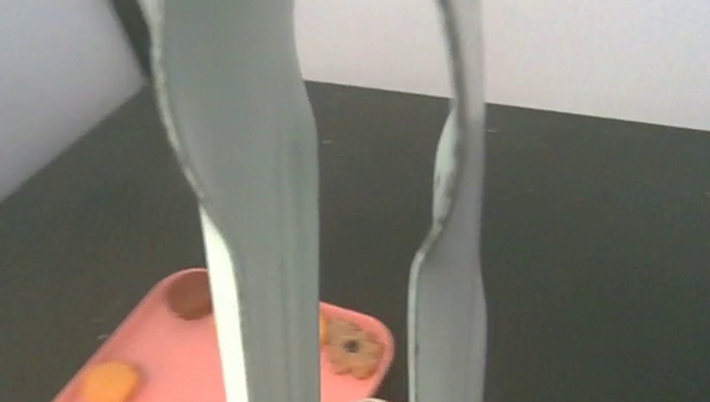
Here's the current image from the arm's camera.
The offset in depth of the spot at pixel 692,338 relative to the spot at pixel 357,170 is -21.0 centimetres.
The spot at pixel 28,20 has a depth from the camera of 74.8 centimetres.
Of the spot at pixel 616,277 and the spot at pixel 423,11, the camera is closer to the spot at pixel 616,277.
